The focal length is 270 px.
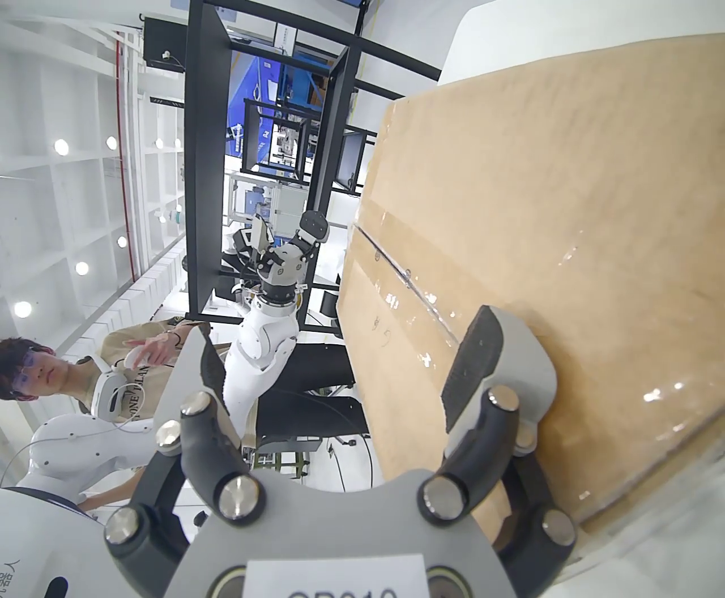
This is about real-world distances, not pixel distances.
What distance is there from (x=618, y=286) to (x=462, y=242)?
0.075 m

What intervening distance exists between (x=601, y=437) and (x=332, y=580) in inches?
3.21

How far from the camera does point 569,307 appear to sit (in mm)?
89

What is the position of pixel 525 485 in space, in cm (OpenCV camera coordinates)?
(5.0, 5.3, 7.5)

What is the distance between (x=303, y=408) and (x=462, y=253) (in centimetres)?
86.3

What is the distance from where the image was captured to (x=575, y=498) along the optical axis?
77 mm

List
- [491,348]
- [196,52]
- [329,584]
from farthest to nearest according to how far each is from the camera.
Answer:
[196,52], [491,348], [329,584]

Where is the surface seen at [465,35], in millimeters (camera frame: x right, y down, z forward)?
(190, -432, 409)

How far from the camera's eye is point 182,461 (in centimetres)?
6.7

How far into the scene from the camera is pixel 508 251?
0.378ft

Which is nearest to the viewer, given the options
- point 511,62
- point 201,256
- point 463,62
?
point 511,62

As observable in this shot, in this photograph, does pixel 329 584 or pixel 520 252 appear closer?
pixel 329 584

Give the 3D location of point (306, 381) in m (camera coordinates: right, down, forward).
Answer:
(-0.153, 0.284, 0.932)

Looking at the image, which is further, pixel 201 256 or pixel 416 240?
pixel 201 256

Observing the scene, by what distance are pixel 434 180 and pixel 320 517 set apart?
176mm

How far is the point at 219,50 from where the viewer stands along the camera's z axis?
66.5cm

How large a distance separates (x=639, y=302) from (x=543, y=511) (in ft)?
0.200

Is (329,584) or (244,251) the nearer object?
(329,584)

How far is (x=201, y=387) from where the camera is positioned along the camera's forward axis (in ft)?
0.278

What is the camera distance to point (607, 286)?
80mm

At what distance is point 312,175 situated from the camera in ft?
3.260

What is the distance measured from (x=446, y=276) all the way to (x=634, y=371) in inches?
3.69

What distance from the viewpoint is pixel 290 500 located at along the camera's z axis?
2.42 inches
